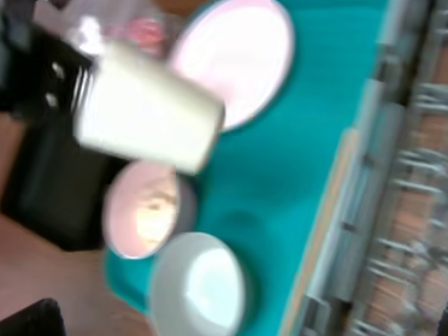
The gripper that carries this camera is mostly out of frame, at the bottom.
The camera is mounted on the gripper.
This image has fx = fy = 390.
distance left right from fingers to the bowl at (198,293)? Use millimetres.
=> 59 millimetres to the left.
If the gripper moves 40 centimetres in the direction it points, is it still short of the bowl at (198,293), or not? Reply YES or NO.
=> NO.
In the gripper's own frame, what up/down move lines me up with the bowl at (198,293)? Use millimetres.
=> 227 millimetres down.
